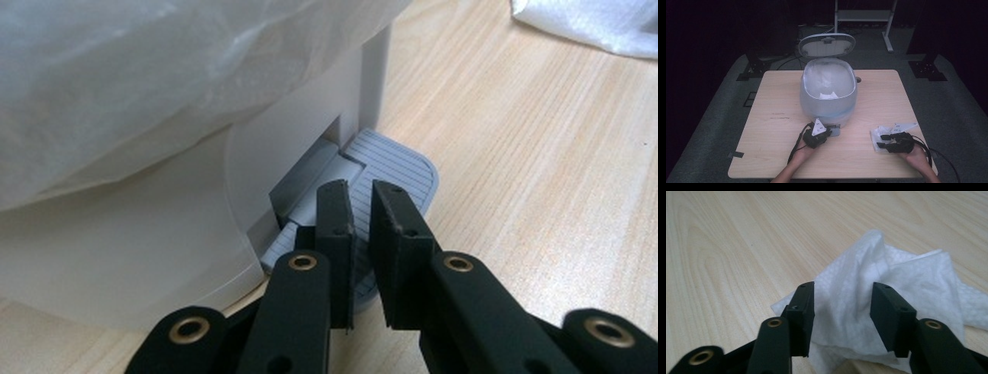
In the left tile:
Q: how far away is the grey ribbed pedal at (x=396, y=168) from the camera in this shot
Tell me briefly.
A: 4.6 inches.
Q: how far away is the spot at pixel (x=518, y=197) from the camera in this shot
Tell me briefly.
A: 5.2 inches.
Q: how far away is the spot at pixel (x=466, y=129) from the camera in this shot
Tell me briefly.
A: 6.2 inches.
Q: how far away is the spot at pixel (x=539, y=168) from the camera in this shot
Tell me briefly.
A: 5.6 inches.
Q: how far away is the spot at pixel (x=355, y=175) from the camera in this shot
Tell me briefly.
A: 4.5 inches.
Q: how far away is the spot at pixel (x=639, y=27) from the camera in this shot
Tell me briefly.
A: 7.2 inches.
Q: What is the depth value of the spot at pixel (x=577, y=160)? Tell me briefly.
A: Around 5.6 inches.
Q: What depth does the camera see the spot at pixel (x=447, y=218) at? Tell me briefly.
A: Somewhere near 5.1 inches.
